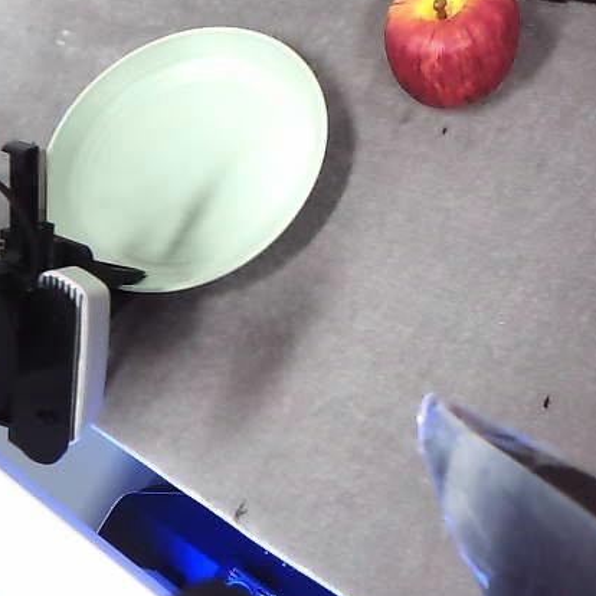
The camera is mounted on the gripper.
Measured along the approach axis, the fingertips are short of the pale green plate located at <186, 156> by 33.8 centimetres.
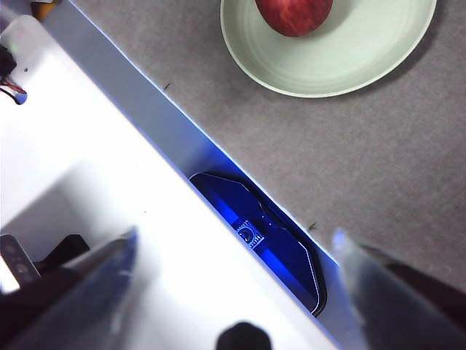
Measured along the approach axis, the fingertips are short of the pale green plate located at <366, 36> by 22.6 centimetres.
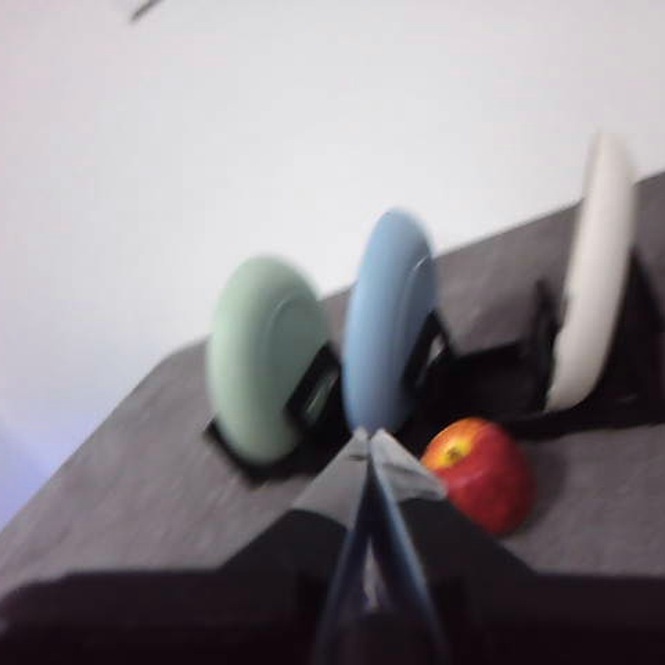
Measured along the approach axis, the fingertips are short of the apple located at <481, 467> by 21.3 centimetres.
